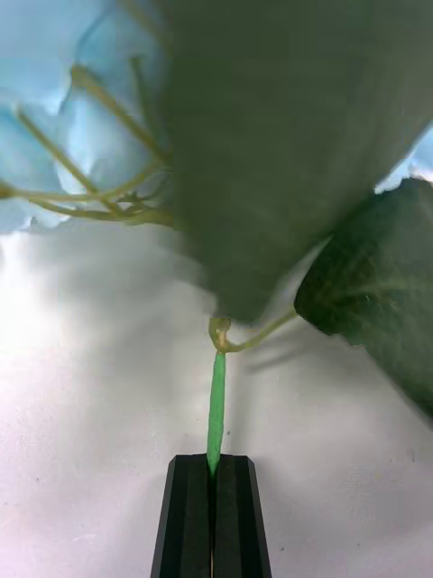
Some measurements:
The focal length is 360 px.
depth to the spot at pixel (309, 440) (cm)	10.9
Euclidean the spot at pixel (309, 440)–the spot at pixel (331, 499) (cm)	1.8
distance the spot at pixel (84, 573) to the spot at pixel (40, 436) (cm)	4.0
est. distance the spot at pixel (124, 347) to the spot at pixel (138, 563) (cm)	6.2
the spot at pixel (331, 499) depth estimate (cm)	10.4
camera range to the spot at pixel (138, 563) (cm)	10.0
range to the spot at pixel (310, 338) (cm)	11.7
